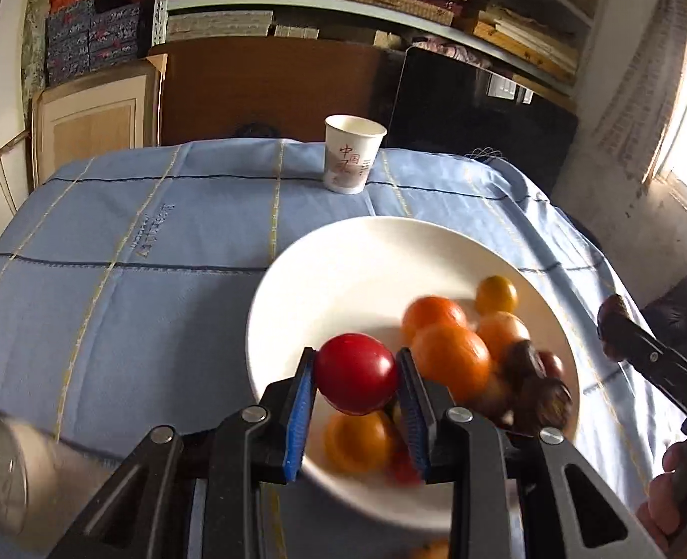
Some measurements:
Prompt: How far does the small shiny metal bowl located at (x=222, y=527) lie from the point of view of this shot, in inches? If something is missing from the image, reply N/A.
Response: N/A

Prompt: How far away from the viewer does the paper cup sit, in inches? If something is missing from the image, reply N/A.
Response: 12.8 inches

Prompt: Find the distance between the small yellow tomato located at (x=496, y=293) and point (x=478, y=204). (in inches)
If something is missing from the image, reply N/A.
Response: 9.5 inches

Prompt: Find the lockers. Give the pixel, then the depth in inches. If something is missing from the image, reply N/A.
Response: N/A

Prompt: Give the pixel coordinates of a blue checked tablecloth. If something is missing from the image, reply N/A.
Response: (x=126, y=272)

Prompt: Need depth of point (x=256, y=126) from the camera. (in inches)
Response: 39.9 inches

